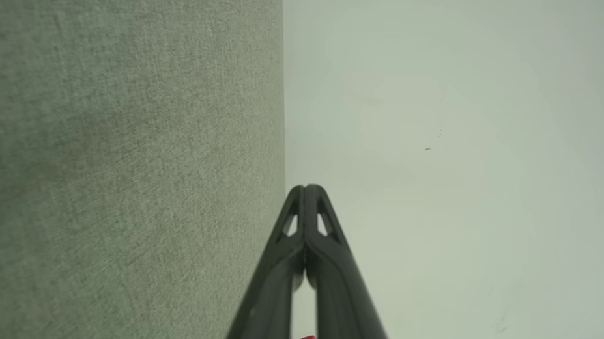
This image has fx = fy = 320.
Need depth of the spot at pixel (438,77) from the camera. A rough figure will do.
The depth is 0.37 metres.
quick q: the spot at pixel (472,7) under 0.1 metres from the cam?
no
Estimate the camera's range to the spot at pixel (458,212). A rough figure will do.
Around 0.42 metres.
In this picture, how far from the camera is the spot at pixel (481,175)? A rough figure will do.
0.40 metres from the camera.
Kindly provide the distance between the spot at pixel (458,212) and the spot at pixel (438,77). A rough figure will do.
About 0.18 metres.
